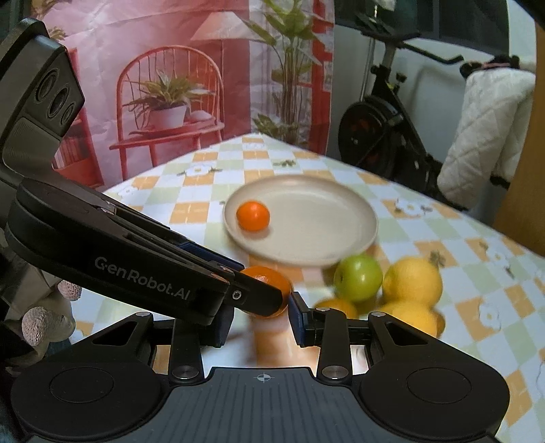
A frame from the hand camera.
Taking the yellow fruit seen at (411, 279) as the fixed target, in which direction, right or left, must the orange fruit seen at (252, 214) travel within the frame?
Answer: Right
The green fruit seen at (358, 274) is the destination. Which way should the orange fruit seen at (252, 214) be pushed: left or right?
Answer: Right
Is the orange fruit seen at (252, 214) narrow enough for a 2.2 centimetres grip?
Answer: No
